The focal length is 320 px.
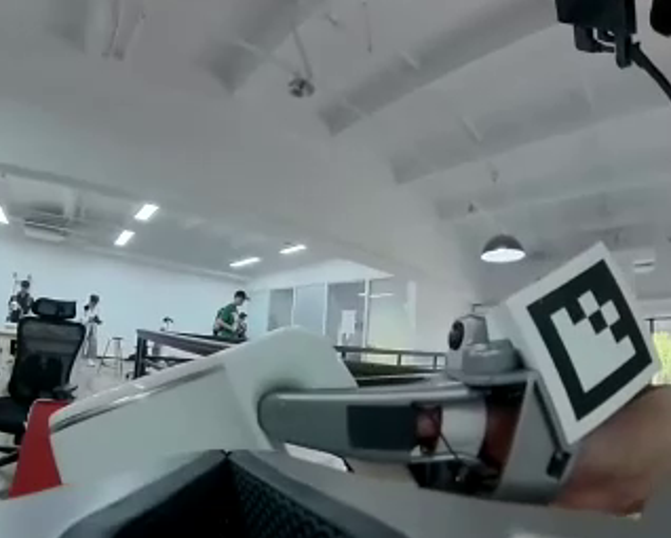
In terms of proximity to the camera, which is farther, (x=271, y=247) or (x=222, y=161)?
(x=271, y=247)

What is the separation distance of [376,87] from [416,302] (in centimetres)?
318.5

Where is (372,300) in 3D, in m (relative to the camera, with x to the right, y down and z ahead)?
(0.621, 0.522, 5.530)

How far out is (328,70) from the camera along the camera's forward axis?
9.405ft

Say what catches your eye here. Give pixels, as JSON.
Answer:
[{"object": "kettle", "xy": [193, 401]}]

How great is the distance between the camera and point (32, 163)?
1487 mm

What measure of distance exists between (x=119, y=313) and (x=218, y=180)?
342.5 cm

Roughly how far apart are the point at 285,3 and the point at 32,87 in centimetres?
201.9

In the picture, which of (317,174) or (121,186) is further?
(317,174)

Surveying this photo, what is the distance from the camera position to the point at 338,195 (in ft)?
12.540

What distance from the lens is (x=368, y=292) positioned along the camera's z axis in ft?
18.145

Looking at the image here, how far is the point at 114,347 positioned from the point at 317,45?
485.3 cm

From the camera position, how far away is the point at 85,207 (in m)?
3.948

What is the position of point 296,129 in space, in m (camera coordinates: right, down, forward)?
(-0.364, -1.547, 3.440)

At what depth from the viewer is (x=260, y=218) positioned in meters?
2.975

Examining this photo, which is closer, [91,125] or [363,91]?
[91,125]

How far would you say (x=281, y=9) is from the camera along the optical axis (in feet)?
6.865

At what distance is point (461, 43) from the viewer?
8.567 feet
